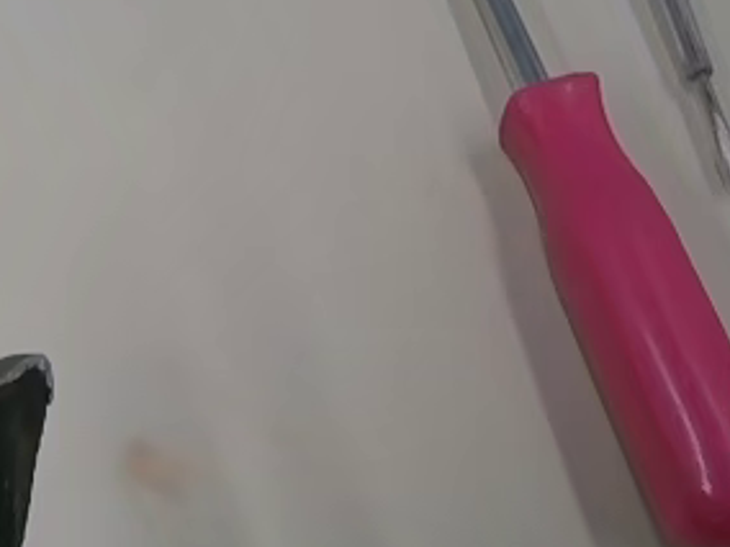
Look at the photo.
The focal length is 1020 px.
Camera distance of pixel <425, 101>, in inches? 7.4
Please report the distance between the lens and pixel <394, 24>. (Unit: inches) 7.7
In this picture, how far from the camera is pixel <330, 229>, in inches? 7.0
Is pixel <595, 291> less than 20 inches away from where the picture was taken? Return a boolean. True
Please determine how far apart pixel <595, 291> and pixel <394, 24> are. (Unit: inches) 2.6
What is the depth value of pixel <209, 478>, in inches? 6.2
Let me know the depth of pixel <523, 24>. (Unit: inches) 7.8
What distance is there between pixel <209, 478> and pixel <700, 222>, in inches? 3.7
